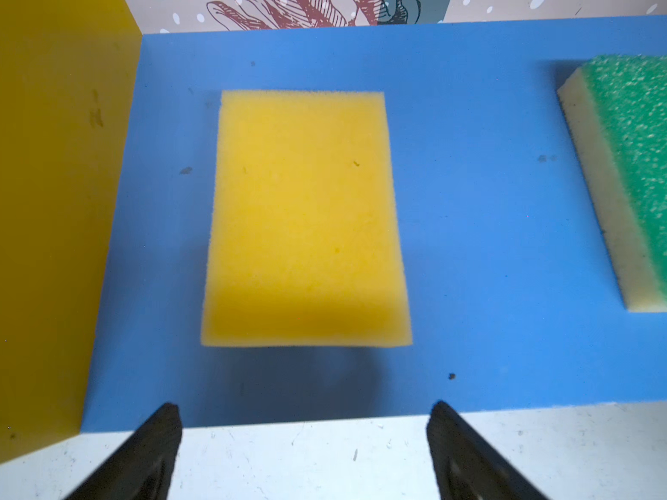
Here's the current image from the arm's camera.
**To back off from the wavy dark-green-on-yellow sponge, should the gripper head left or right in the camera's view?
(A) left
(B) right**
A

**For someone standing across from the camera and looking straight back at it, is the smooth yellow foam block at [307, 278] to the right or left of the wavy dark-green-on-yellow sponge?
(A) right
(B) left**
A

